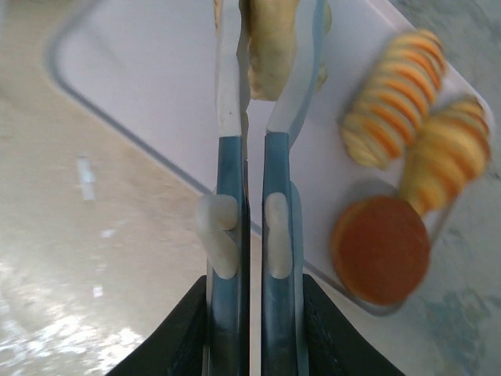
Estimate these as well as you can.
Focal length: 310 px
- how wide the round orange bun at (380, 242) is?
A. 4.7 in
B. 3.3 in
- B
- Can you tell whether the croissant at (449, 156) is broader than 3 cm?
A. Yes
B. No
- A
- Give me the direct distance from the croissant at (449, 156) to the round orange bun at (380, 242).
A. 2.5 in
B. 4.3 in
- B
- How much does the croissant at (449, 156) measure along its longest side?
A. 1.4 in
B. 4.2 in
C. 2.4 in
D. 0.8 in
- B
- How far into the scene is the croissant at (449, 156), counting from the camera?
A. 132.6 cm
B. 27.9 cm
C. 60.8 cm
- B
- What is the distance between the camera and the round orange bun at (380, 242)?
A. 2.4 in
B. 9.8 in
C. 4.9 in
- B
